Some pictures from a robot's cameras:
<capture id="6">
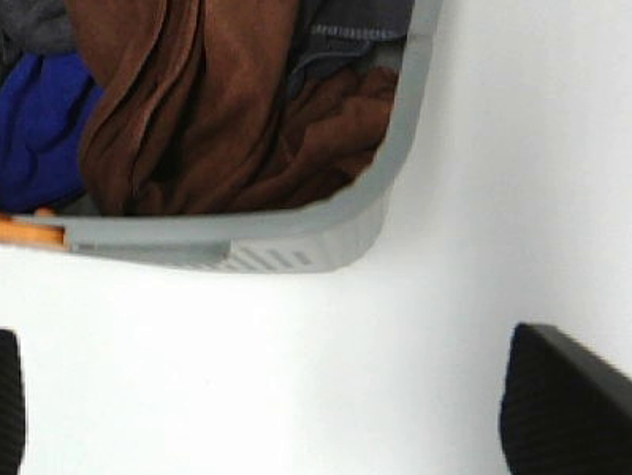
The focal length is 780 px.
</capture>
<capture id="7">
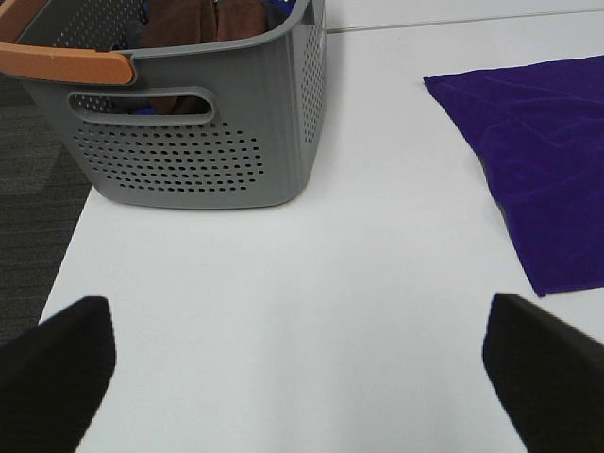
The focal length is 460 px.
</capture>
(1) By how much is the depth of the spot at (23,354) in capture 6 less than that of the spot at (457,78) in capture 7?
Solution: 103 mm
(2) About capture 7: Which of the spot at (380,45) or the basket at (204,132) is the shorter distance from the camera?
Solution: The basket at (204,132)
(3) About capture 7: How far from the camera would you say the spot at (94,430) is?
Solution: Around 359 mm
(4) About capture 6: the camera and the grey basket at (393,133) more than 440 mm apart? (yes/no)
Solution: No
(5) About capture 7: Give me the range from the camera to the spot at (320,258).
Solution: Around 437 mm
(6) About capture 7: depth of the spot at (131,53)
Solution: Around 336 mm
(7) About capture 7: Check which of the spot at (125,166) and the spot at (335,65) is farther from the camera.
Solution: The spot at (335,65)
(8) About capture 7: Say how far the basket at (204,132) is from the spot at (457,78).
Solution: Around 342 mm
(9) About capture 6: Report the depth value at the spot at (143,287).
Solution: Around 474 mm
